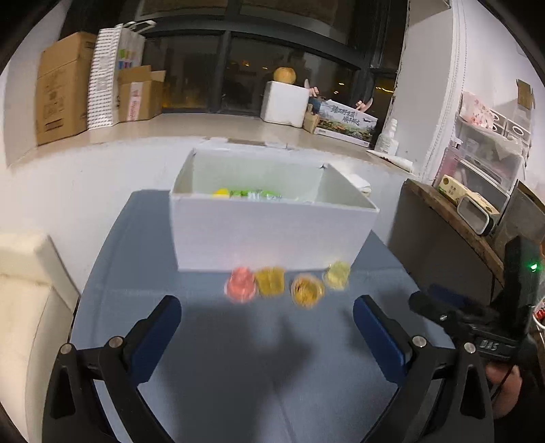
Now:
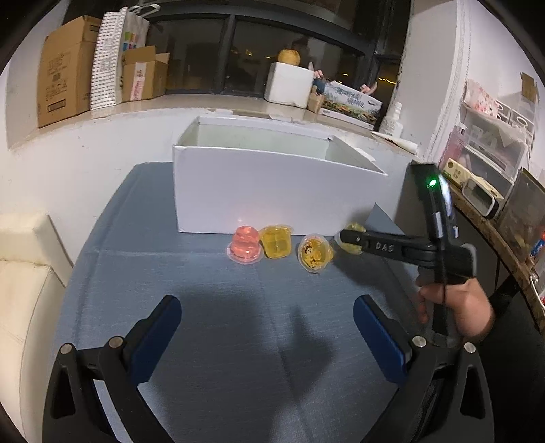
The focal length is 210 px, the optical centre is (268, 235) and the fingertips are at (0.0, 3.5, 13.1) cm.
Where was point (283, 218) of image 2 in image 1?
[277, 257]
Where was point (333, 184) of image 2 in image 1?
[325, 226]
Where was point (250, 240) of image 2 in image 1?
[246, 281]
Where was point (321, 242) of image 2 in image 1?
[312, 282]
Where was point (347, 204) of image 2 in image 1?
[339, 243]
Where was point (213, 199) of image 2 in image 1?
[209, 243]
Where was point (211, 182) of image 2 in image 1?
[207, 229]
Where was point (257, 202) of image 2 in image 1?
[251, 245]
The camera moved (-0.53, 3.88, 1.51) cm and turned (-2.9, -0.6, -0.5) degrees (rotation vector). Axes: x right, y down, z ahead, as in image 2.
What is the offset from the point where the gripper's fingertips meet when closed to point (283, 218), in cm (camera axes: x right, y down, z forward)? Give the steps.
Match in image 1: (277, 257)
Lens distortion: small
Corrected for the turn = (277, 257) rotated by (2.9, 0.6, 0.5) degrees = (279, 246)
Disparity in y = 246 - 218 = 28 px
Pixels from centre = 246 - 235 = 11 px
Depth = (focal length × move down - pixels from centre × move ahead) / disparity = (210 × 3.88 - 11 × 1.51) / 28 = (814.8 - 16.61) / 28 = 798.19 / 28 = 28.5 cm
Right of the camera = (x - centre x) × depth / focal length = (283 - 268) × 28.5 / 210 = 2.0 cm
Down from the camera = (y - centre y) × depth / focal length = (218 - 235) × 28.5 / 210 = -2.3 cm
From the fingertips = (right, down, depth) - fingertips = (2.0, -2.3, 28.5) - (0.0, 3.5, 13.1) = (2.0, -5.8, 15.4) cm
Would the fingertips close on that exact spot? no
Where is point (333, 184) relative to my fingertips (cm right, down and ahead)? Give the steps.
Match in image 1: (325, 226)
Lens distortion: small
Corrected for the turn = (325, 226) rotated by (2.9, 0.6, 0.5) degrees = (328, 216)
Disparity in y = 216 - 184 = 32 px
Pixels from centre = 216 - 235 = -19 px
Depth = (focal length × move down - pixels from centre × move ahead) / disparity = (210 × 3.88 - (-19) × 1.51) / 32 = (814.8 - (-28.69)) / 32 = 843.49 / 32 = 26.4 cm
Right of the camera ≈ 8.6 cm
Down from the camera ≈ -6.8 cm
From the fingertips = (right, down, depth) - fingertips = (8.6, -6.8, 26.4) - (0.0, 3.5, 13.1) = (8.6, -10.3, 13.3) cm
Would the fingertips close on that exact spot? no
